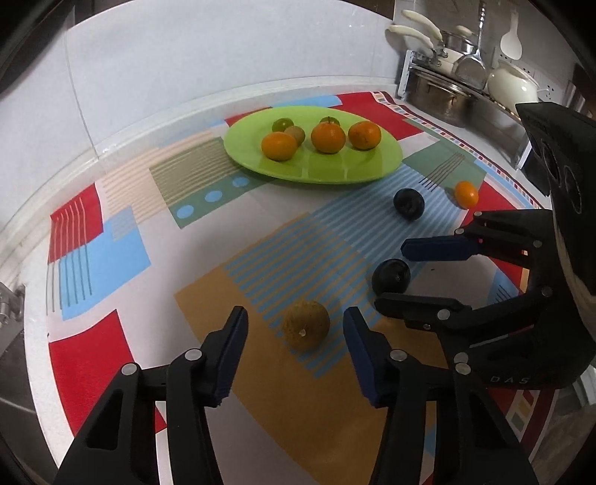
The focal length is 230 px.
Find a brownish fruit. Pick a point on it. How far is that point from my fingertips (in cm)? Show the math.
Where the fingertips would meet: at (294, 312), depth ≈ 13.1 cm
Brownish fruit: at (306, 325), depth ≈ 11.1 cm
Forward = object depth - fingertip depth = 11.1 - 13.1 = -2.0 cm
Right of the fingertips ≈ 0.6 cm
Down from the fingertips ≈ 0.2 cm
Total distance = sqrt(forward^2 + right^2 + down^2) = sqrt((-2.0)^2 + 0.6^2 + 0.2^2) = 2.1 cm
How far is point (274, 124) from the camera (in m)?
0.248
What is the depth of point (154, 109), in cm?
21.7
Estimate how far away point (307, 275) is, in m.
0.154
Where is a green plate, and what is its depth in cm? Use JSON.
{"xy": [373, 168], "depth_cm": 21.4}
